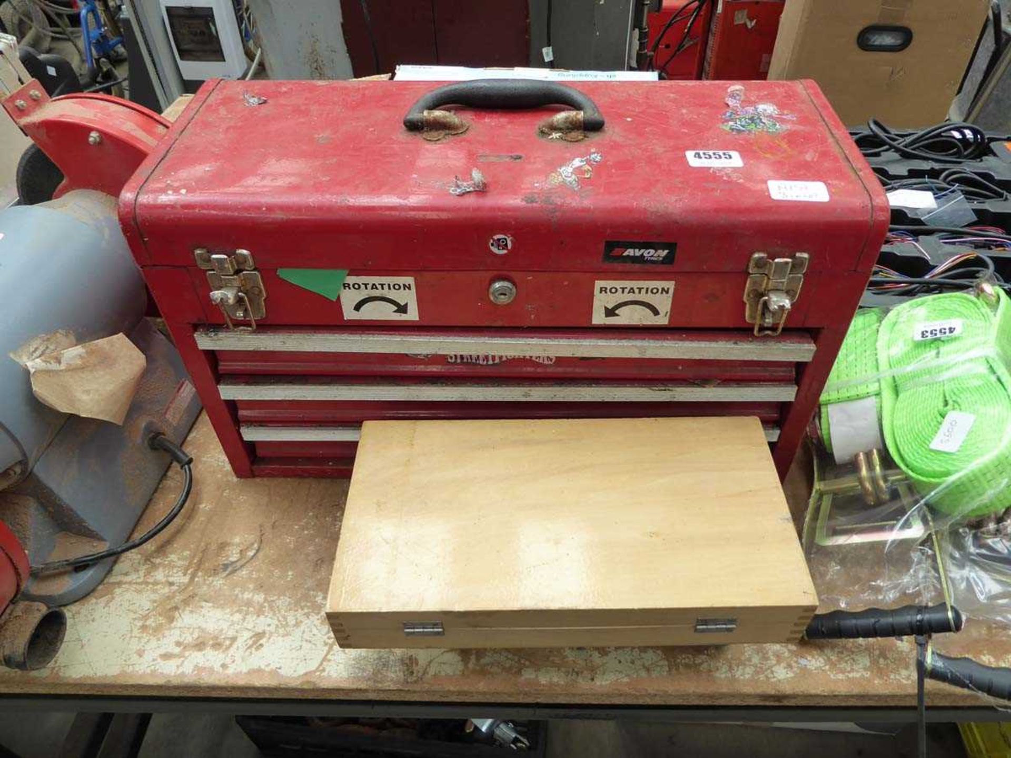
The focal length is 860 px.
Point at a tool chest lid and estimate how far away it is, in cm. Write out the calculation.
Location: (508, 178)
Edge pixels: (132, 178), (872, 178)
Size in the image = 872 − 132 = 740 px
Real size ≈ 51.2 cm
Distance = focal length × real size / size in the image = 860 × 51.2 / 740 = 59.5 cm
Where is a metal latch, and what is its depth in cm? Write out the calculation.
Location: (772, 290)
Edge pixels: (756, 335), (795, 252)
Size in the image = √((795 − 756)² + (335 − 252)²) = 92 px
Real size ≈ 6.3 cm
Distance = focal length × real size / size in the image = 860 × 6.3 / 92 = 58.9 cm
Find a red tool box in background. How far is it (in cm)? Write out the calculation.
Location: (502, 256)
Edge pixels: (138, 262), (878, 243)
Size in the image = √((878 − 138)² + (262 − 243)²) = 740 px
Real size ≈ 53.8 cm
Distance = focal length × real size / size in the image = 860 × 53.8 / 740 = 62.5 cm
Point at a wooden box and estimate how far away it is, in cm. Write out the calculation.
Location: (565, 535)
Edge pixels: (343, 535), (796, 539)
Size in the image = √((796 − 343)² + (539 − 535)²) = 453 px
Real size ≈ 31.5 cm
Distance = focal length × real size / size in the image = 860 × 31.5 / 453 = 59.8 cm
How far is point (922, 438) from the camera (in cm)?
65.3
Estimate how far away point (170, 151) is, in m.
0.627
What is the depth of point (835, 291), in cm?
60.8
